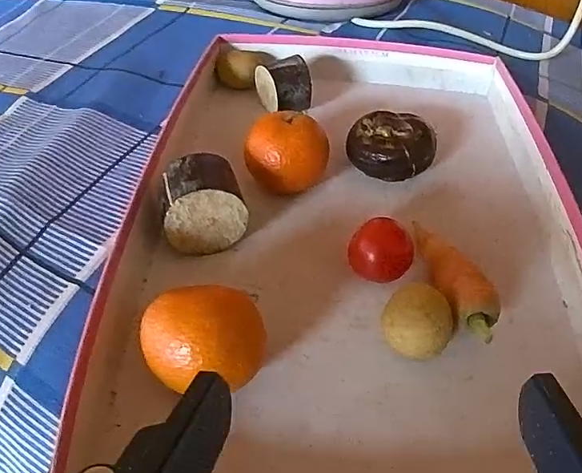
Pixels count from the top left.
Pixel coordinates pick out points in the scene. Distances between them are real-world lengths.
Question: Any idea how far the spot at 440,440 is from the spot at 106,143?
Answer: That's roughly 232 mm.

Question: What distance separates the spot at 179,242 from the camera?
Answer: The depth is 198 mm.

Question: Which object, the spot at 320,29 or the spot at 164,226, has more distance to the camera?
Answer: It would be the spot at 320,29.

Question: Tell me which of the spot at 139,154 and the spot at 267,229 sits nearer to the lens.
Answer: I'd say the spot at 267,229.

